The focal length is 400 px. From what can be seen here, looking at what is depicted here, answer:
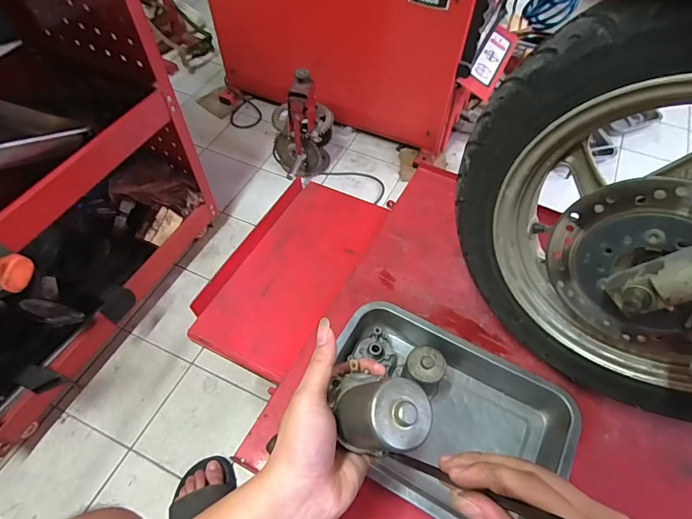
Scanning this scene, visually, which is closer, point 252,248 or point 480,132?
point 480,132

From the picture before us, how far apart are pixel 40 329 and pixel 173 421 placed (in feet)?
1.024

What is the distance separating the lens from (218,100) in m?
1.413

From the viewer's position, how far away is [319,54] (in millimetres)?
1297

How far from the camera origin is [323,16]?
121.3 cm

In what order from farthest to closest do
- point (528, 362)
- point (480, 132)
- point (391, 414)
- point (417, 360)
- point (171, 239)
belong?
1. point (171, 239)
2. point (528, 362)
3. point (417, 360)
4. point (480, 132)
5. point (391, 414)

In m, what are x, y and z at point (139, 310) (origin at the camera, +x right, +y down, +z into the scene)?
(-0.490, 0.125, 0.967)

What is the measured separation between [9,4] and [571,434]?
3.953 feet

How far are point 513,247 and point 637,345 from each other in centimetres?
18.3

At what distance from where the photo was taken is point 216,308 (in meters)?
0.616

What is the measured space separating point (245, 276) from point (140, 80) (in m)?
0.480

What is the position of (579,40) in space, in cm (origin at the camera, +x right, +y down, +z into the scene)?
(19.1, -17.7, 34.0)

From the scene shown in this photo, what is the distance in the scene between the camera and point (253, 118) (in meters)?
1.376

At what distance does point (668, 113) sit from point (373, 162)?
3.074 ft

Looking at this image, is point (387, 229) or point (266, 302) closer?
point (266, 302)

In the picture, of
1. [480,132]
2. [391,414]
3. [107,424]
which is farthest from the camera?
[107,424]

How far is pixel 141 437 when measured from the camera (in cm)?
80.6

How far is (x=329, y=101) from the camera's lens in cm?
139.6

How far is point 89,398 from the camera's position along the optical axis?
84.7 centimetres

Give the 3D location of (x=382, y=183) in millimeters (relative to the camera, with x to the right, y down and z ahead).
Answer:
(109, -217, 1201)

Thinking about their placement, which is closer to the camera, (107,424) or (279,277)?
(279,277)

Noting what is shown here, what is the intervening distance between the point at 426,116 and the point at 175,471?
3.506 feet

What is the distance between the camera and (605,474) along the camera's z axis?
47.4 cm
